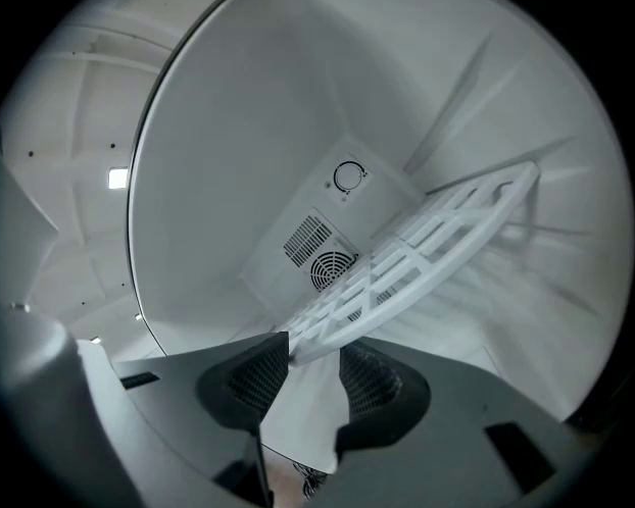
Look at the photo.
Comparing the round fan vent at x=331, y=269 with the small dial at x=348, y=176, the nearer to the camera is the small dial.
The surface at x=428, y=159 sits 10 cm from the camera.
The camera sees the surface at x=284, y=255 at a depth of 27 cm.
Between the surface at x=345, y=134 and the surface at x=227, y=273, the one closer to the camera is the surface at x=345, y=134.
The range from the camera to the surface at x=401, y=320 is 22 cm.
